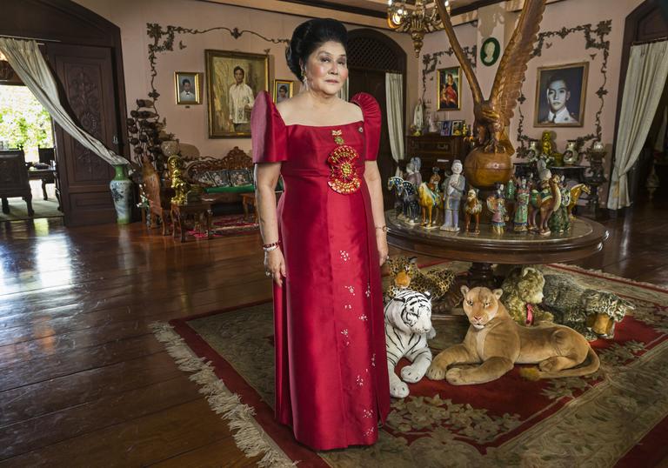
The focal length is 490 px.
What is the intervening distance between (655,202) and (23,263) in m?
9.70

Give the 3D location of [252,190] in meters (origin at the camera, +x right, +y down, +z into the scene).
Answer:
(-1.28, -0.68, 7.73)

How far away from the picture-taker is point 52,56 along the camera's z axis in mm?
6785

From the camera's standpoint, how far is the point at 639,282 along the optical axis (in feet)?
13.6

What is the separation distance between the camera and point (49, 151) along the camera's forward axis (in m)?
11.0

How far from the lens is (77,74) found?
699 cm

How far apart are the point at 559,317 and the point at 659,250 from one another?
292 centimetres

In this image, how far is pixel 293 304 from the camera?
1.93 metres

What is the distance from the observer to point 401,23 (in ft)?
18.7

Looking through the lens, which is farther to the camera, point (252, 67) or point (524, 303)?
point (252, 67)

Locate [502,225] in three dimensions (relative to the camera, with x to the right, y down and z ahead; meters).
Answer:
(1.03, -0.05, 3.00)

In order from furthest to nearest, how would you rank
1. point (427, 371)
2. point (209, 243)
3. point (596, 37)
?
point (596, 37), point (209, 243), point (427, 371)

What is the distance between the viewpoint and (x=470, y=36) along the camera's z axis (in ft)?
30.2

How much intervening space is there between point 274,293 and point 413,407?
2.92 feet

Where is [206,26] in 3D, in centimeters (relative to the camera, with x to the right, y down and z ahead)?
(-201, -327, 771)

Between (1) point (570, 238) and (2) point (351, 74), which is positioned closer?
(1) point (570, 238)

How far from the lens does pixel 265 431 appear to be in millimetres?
2135

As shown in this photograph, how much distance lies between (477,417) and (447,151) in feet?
24.5

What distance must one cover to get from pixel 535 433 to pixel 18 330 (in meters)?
3.21

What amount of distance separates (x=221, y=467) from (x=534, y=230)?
2.17m

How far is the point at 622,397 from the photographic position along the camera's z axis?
7.79 ft

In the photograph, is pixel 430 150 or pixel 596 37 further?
pixel 430 150

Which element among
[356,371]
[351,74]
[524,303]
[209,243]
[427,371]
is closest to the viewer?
[356,371]
